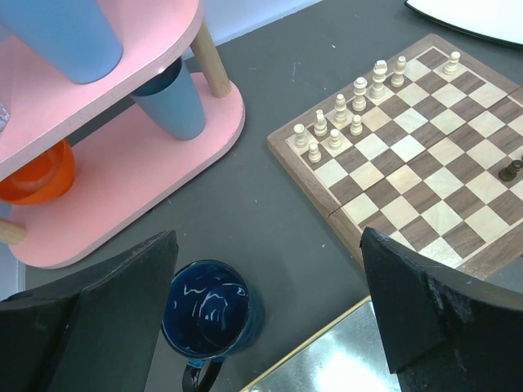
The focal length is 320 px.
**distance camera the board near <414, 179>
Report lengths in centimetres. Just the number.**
36.6

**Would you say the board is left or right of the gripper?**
right

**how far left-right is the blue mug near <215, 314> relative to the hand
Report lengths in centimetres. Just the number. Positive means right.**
-5.9

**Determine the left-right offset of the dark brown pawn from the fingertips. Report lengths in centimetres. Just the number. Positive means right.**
+25.6

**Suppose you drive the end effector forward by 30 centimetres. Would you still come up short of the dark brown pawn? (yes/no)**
no

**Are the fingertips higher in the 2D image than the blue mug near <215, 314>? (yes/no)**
yes

